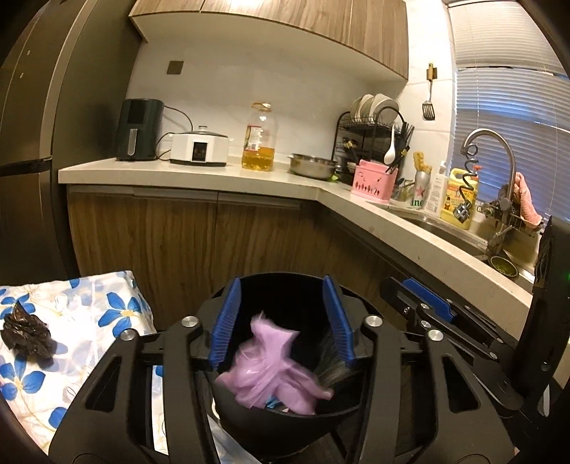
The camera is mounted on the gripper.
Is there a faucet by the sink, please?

Yes, there is a faucet by the sink.

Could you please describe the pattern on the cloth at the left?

It has blue flowers on a white background.

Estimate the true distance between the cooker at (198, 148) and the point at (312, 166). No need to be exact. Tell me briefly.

Roughly 558 millimeters.

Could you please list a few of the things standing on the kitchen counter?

Black appliance, white appliance, bottle, metal pan, dish rack

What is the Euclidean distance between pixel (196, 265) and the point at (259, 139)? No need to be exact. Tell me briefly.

About 621 millimeters, straight-line.

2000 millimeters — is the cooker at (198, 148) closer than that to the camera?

yes

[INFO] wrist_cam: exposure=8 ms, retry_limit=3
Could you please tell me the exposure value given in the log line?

8 ms

